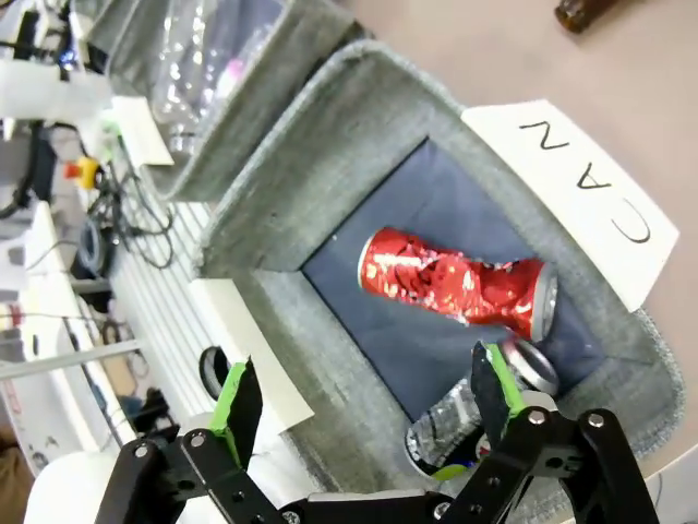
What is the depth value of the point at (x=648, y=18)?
~19.4 centimetres
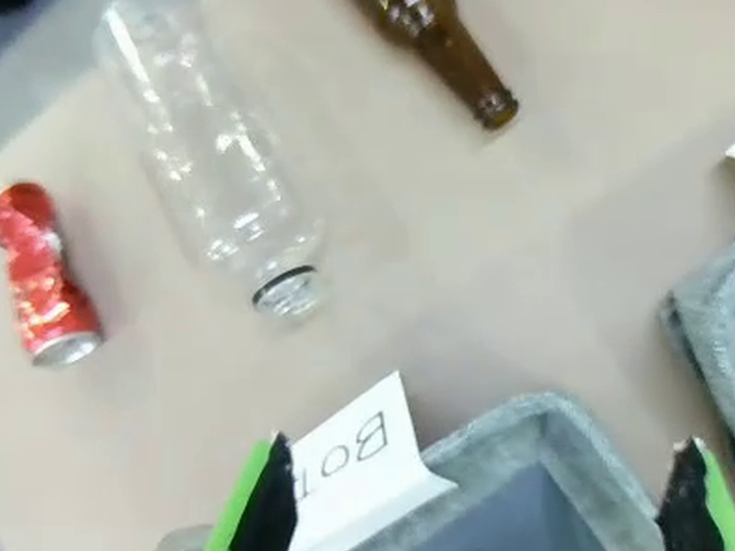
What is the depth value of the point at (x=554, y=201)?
~38.7 centimetres
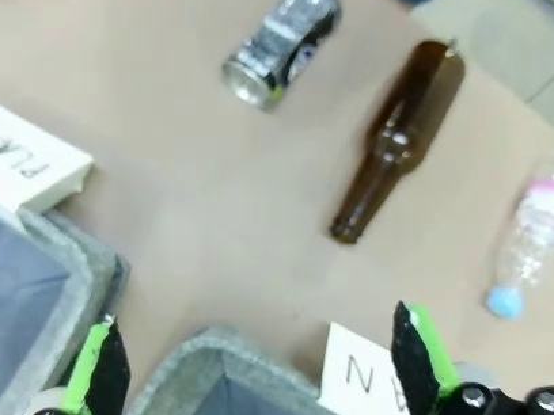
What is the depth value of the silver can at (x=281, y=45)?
~38.4 centimetres
